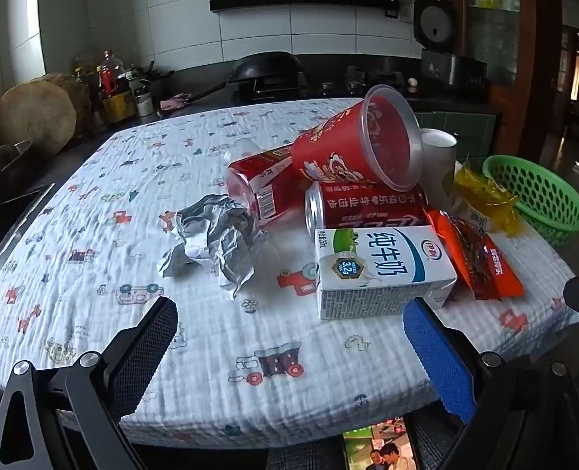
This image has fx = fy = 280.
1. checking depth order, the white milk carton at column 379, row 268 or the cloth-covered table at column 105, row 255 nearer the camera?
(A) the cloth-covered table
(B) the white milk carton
B
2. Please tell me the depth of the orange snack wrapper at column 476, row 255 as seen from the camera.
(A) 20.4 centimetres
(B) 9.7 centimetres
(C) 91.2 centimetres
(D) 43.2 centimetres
A
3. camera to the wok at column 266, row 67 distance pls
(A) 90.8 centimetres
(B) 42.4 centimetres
A
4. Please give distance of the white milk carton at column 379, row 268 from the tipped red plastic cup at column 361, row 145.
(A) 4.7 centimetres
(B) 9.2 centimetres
B
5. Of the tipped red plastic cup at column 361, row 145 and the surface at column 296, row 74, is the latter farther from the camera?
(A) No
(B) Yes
B
